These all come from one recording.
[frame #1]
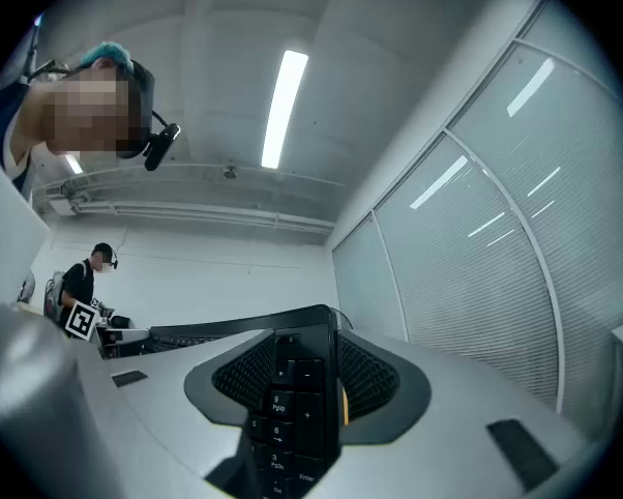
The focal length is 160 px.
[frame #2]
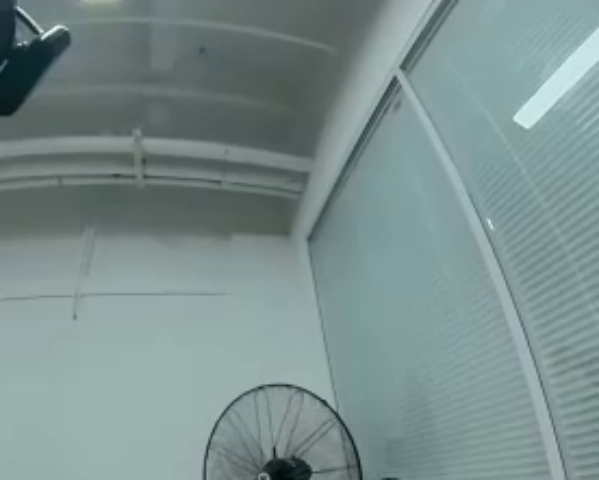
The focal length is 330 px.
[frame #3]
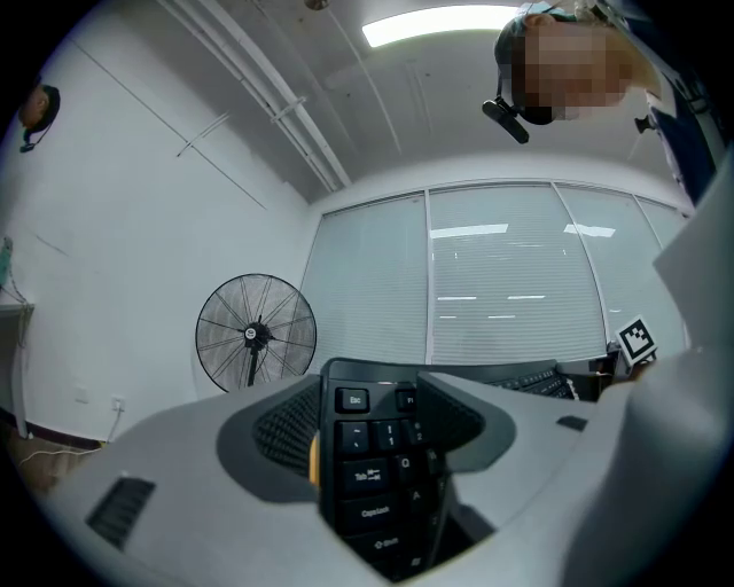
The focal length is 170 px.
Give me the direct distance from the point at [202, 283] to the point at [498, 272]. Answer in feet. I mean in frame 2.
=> 5.2 feet
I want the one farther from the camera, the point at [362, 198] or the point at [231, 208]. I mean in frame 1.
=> The point at [231, 208]
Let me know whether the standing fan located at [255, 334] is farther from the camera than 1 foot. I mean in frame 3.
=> Yes
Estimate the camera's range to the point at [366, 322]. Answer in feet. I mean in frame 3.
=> 3.6 feet
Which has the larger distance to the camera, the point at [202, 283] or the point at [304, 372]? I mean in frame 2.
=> The point at [202, 283]
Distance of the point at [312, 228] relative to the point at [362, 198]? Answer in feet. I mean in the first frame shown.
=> 2.2 feet
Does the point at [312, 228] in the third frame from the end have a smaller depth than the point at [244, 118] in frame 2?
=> Yes
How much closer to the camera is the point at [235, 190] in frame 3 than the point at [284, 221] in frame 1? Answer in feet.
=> 2.4 feet
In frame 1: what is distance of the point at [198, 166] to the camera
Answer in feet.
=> 4.9 feet
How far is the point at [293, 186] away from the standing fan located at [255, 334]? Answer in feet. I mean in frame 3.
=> 5.1 feet
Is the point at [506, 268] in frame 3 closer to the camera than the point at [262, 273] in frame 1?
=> Yes
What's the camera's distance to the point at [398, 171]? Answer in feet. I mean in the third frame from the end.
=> 2.2 feet
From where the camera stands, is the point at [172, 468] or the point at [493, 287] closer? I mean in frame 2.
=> The point at [493, 287]
